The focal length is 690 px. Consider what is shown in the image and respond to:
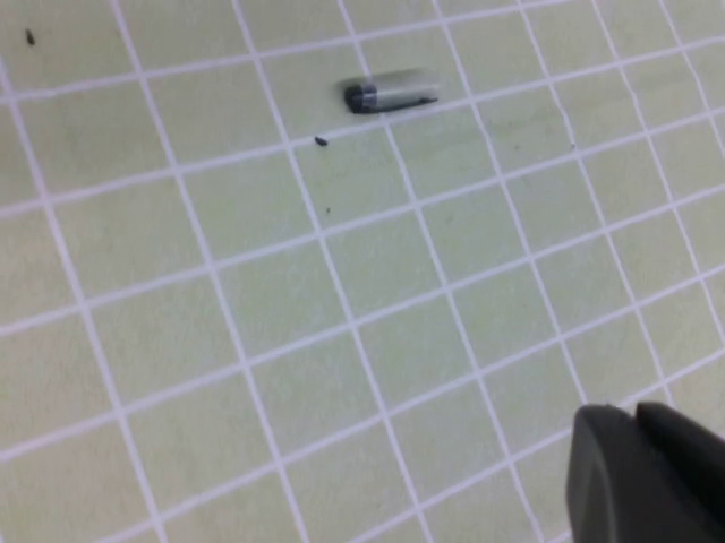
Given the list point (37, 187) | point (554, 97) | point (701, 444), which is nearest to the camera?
point (701, 444)

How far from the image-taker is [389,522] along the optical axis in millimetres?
257

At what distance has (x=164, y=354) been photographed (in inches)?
9.30

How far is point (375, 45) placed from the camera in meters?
0.29

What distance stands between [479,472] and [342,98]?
0.524ft

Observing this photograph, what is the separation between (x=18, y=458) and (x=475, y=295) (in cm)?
17.7

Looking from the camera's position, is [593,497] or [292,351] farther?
[292,351]

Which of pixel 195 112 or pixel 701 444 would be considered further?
pixel 195 112

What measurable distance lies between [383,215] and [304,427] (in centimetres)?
8.9

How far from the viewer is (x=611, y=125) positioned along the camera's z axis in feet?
1.08

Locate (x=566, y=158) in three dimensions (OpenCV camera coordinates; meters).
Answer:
(0.095, -0.059, 0.316)

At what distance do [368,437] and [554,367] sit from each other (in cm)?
9.1

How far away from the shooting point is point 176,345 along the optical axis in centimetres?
23.8

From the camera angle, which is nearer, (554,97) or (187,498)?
(187,498)

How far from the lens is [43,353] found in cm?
22.3

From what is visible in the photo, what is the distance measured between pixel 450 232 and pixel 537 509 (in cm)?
11.9

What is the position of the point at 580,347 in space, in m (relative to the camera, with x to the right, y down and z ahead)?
(0.097, 0.027, 0.302)

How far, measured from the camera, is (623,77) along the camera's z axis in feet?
1.11

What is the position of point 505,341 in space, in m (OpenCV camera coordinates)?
(0.062, 0.023, 0.288)

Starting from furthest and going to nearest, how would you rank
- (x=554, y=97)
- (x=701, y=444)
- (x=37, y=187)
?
(x=554, y=97) > (x=37, y=187) > (x=701, y=444)

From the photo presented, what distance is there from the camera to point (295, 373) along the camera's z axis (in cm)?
25.2

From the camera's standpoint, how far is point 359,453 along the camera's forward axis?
0.26m

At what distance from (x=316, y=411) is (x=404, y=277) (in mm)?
64
